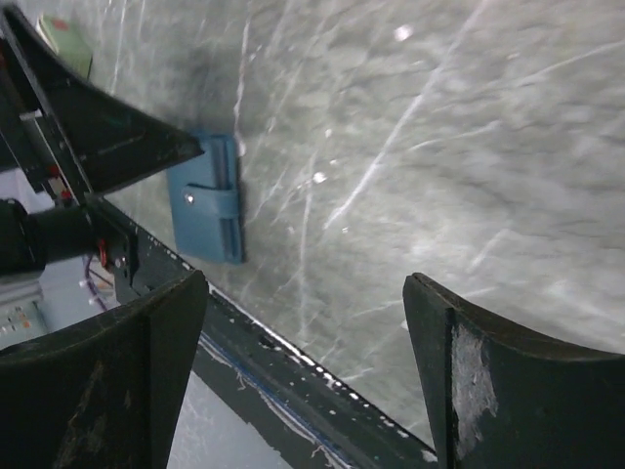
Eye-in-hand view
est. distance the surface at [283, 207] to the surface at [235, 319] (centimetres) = 12.6
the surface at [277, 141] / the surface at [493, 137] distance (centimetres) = 14.0
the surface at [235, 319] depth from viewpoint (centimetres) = 34.0
